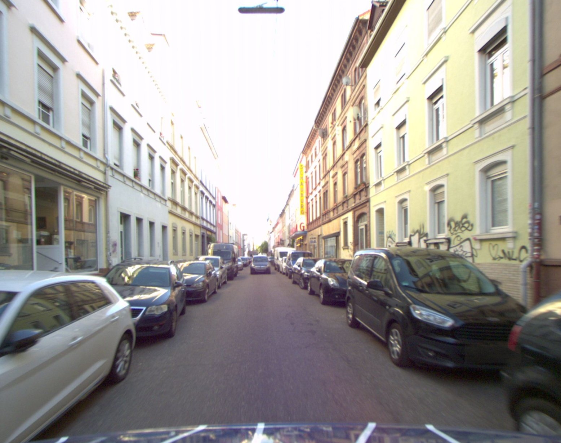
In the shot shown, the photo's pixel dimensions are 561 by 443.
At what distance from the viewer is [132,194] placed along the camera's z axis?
14.9 meters

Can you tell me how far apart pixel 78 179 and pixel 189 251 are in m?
17.0

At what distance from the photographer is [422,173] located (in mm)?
12712

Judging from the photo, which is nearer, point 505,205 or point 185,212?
point 505,205

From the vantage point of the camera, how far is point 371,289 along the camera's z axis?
5271mm

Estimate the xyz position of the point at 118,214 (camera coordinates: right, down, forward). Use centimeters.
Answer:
(-660, -25, 1304)

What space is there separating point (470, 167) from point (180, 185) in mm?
19279

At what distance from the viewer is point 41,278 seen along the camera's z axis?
362 inches

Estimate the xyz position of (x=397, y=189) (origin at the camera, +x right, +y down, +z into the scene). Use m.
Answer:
(5.10, -1.34, 15.01)

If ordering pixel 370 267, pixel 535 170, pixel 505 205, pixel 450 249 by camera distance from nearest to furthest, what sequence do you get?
pixel 370 267
pixel 535 170
pixel 505 205
pixel 450 249

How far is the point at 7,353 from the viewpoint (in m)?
2.24

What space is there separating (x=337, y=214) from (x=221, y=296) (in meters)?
14.8

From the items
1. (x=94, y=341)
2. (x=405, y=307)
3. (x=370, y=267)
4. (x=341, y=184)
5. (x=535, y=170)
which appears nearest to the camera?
(x=94, y=341)

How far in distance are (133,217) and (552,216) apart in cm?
1451

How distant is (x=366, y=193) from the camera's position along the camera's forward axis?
18988 millimetres

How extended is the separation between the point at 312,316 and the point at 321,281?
172 cm

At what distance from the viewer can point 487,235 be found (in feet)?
30.5

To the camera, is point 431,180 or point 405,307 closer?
point 405,307

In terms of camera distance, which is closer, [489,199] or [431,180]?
[489,199]

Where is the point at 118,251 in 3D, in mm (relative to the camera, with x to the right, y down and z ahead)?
(-6618, 1226, 12900)

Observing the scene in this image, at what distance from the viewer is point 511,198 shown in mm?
8284

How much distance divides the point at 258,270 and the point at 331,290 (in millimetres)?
17253

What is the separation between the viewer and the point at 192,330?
288 inches
